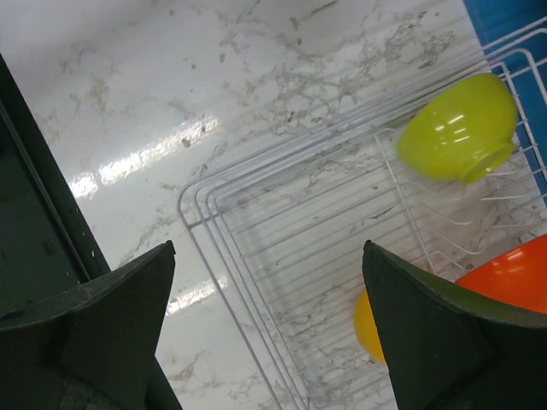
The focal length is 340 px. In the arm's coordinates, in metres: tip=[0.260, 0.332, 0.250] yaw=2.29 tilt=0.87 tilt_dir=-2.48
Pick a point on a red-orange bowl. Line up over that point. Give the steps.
Red-orange bowl: at (514, 278)
Going straight down, the gripper lands at: (253, 223)
Offset right in the picture ~ 0.224 m
Offset up in the picture ~ -0.043 m
Picture right, in the arm's axes = (cos(yaw), sin(yaw)) = (cos(2.29), sin(2.29)) = (-0.659, 0.752)
Picture up, in the arm's axes = (-sin(yaw), cos(yaw)) = (-0.752, -0.659)
Move = offset right * picture right + offset up * picture up = 0.224 * (-0.659, 0.752) + (-0.043) * (-0.752, -0.659) = (-0.115, 0.197) m
Goal = tip + move = (0.260, 0.332) + (-0.115, 0.197) = (0.145, 0.529) m
Length of the move = sqrt((-0.115)**2 + 0.197**2) = 0.228 m
Lined up to begin with (within 0.02 m)? 0.228 >= 0.02, so no
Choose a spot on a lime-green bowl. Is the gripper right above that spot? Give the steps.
Lime-green bowl: at (456, 138)
Going straight down, the gripper lands at: (253, 223)
Offset right in the picture ~ 0.173 m
Offset up in the picture ~ 0.079 m
Picture right, in the arm's axes = (cos(yaw), sin(yaw)) = (cos(2.29), sin(2.29)) = (-0.659, 0.752)
Picture up, in the arm's axes = (-sin(yaw), cos(yaw)) = (-0.752, -0.659)
Move = offset right * picture right + offset up * picture up = 0.173 * (-0.659, 0.752) + 0.079 * (-0.752, -0.659) = (-0.173, 0.078) m
Goal = tip + move = (0.260, 0.332) + (-0.173, 0.078) = (0.087, 0.410) m
Length of the move = sqrt((-0.173)**2 + 0.078**2) = 0.190 m
Lined up (within 0.02 m)? 0.190 >= 0.02, so no
